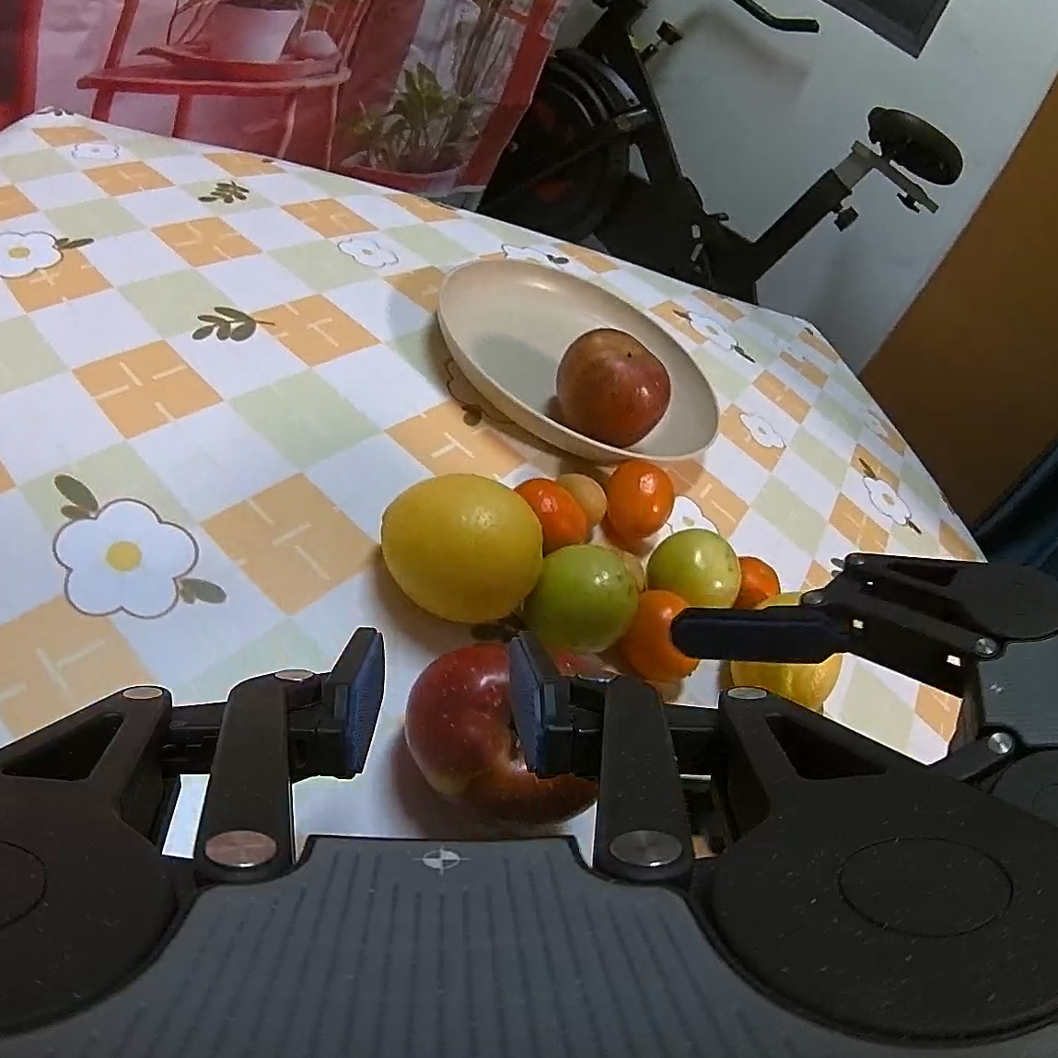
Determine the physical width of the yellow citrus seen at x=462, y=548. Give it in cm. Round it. Around 6 centimetres across.
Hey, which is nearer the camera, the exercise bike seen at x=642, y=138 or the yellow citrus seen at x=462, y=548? Looks like the yellow citrus.
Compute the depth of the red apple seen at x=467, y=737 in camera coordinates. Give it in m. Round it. Looks like 0.18 metres.
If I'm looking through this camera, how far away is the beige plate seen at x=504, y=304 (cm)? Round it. It's about 45 centimetres away.
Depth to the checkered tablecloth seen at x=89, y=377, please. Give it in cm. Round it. That's 29 centimetres.
